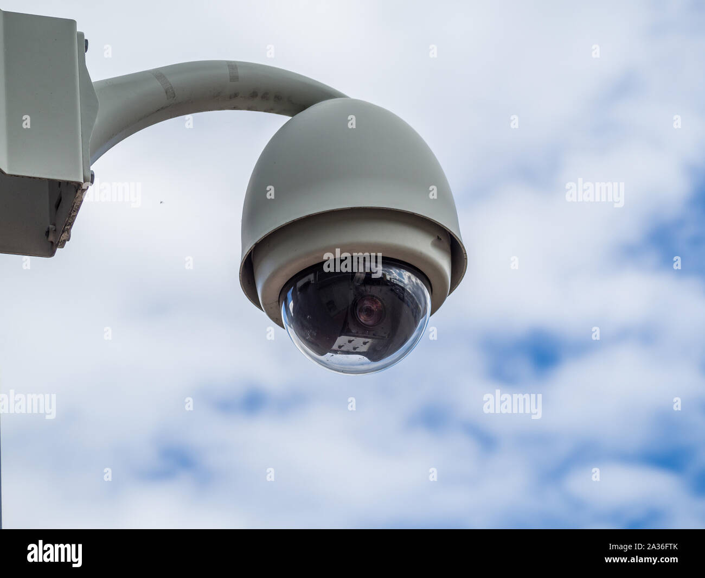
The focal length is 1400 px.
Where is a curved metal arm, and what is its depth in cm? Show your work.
Position in the image: (196, 96)
Opposite edges: (98, 108), (342, 94)
Size in the image = √((342 − 98)² + (108 − 94)²) = 244 px
Actual size ≈ 24.7 cm
Depth = focal length × actual size ÷ size in the image = 1400 × 24.7 ÷ 244 = 141.7 cm
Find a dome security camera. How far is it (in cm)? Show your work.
Position in the image: (354, 218)
Opposite edges: (337, 98), (360, 373)
Size in the image = √((360 − 337)² + (373 − 98)²) = 276 px
Actual size ≈ 27.4 cm
Depth = focal length × actual size ÷ size in the image = 1400 × 27.4 ÷ 276 = 139.0 cm
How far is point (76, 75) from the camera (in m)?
1.211
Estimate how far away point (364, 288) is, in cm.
137.2
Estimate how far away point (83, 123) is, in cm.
121.8
